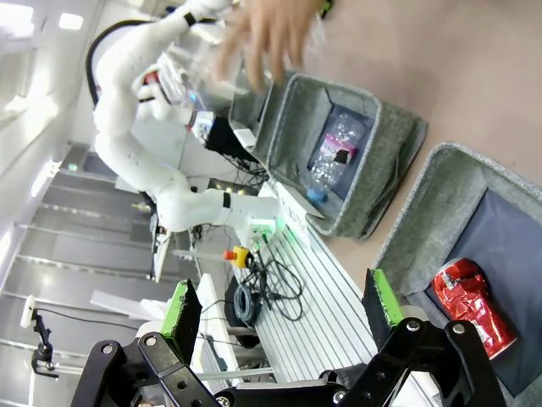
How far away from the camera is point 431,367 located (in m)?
0.089

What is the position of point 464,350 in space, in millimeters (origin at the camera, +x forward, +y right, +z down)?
(77, 63, 43)

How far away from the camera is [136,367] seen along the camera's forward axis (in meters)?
0.088

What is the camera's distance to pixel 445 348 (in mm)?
86

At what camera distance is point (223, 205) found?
852 mm

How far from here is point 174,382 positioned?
7.6cm

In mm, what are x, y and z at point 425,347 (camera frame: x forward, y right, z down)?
(88, 54, 45)

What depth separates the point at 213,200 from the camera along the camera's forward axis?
836mm

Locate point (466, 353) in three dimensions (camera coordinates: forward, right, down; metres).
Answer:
(0.075, 0.062, 0.044)

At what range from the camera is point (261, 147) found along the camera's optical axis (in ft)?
2.405

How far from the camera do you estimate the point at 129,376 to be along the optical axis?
3.46 inches

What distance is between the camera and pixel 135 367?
0.289ft
